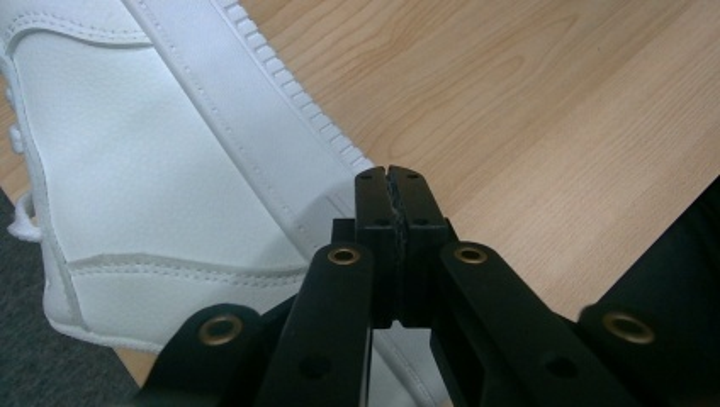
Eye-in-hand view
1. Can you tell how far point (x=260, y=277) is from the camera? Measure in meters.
0.185 meters, roughly.
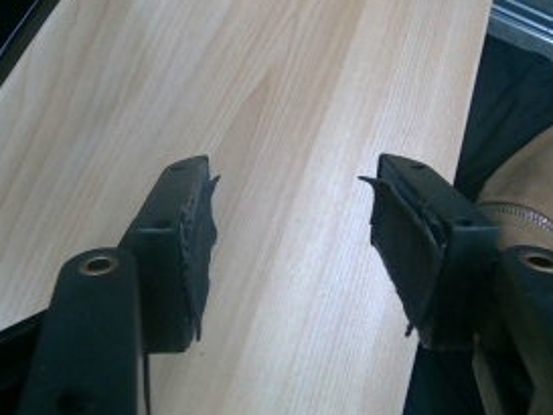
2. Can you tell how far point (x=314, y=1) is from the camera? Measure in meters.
0.271 meters, roughly.
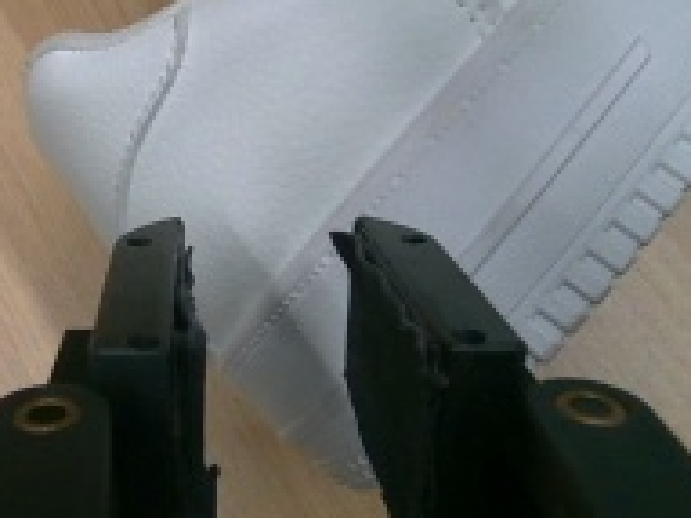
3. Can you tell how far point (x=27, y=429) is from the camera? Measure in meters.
0.063 meters, roughly.
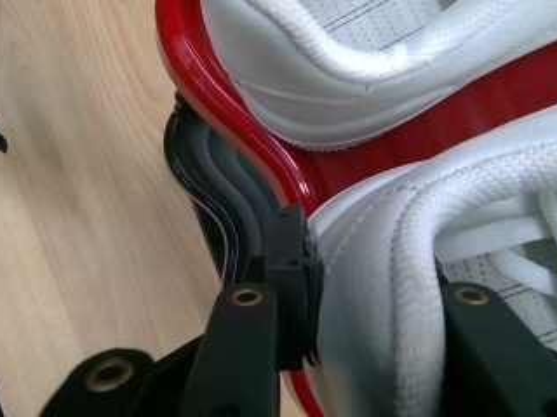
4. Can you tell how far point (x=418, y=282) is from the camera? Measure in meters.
0.069 meters, roughly.
